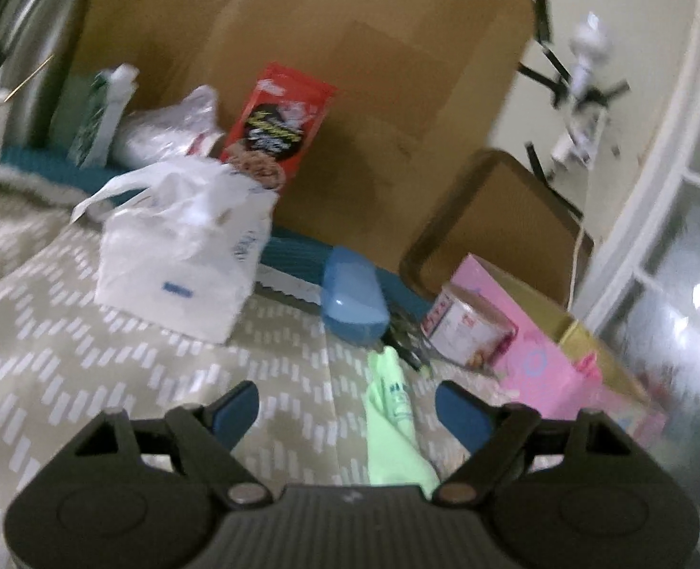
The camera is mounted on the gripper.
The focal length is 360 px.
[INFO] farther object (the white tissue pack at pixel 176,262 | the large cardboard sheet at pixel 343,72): large cardboard sheet
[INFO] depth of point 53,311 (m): 0.138
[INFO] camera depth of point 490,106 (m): 0.472
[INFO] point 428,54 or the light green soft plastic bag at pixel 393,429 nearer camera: light green soft plastic bag at pixel 393,429
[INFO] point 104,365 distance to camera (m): 0.134
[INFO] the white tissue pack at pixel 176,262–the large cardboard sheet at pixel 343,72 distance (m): 0.391
